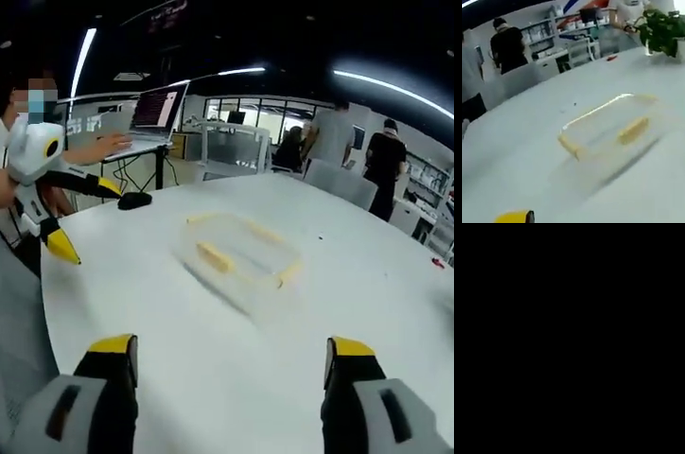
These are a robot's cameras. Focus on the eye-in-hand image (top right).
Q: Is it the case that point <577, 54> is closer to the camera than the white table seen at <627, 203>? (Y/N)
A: N
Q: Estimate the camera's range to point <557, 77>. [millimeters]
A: approx. 1130mm
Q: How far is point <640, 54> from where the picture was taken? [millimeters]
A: approx. 1069mm
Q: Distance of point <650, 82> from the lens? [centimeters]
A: approx. 56.4cm
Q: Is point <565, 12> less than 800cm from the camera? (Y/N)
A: Y
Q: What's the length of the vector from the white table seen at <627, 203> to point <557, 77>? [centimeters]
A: approx. 100.6cm
